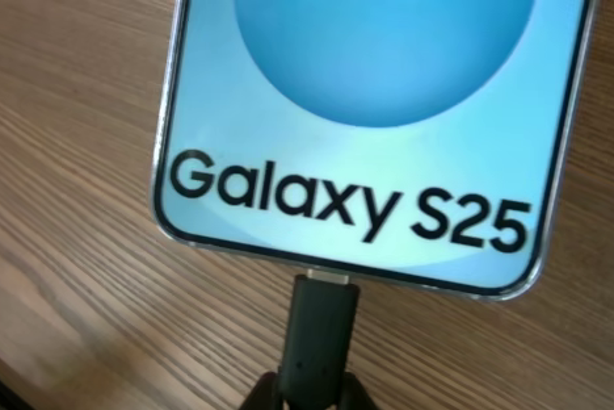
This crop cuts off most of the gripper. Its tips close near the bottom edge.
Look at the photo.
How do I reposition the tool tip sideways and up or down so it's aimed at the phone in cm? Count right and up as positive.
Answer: [1.0, 5.9]
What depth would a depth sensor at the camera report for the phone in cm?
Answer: 7.3
